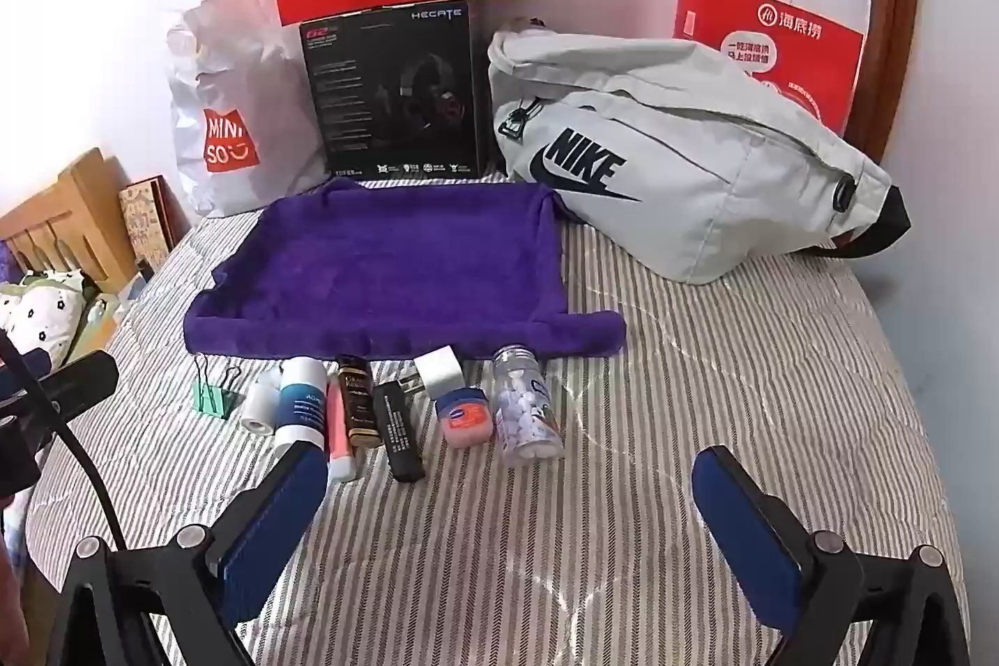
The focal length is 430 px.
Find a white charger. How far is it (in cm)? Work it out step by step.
Location: (440, 371)
Opposite edges: (431, 352), (449, 391)
Size in the image = sqrt((449 - 431)**2 + (391 - 352)**2) = 43 px
Real size ~ 3.0 cm
Depth = focal length * real size / size in the image = 430 * 3.0 / 43 = 30.0 cm
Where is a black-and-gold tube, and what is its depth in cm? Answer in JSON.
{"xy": [360, 400], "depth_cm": 29.3}
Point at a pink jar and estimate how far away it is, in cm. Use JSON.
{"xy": [458, 418], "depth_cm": 27.7}
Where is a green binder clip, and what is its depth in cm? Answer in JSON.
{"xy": [211, 397], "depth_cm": 29.0}
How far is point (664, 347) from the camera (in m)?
0.335
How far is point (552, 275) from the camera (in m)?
0.345
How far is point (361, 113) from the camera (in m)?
0.466
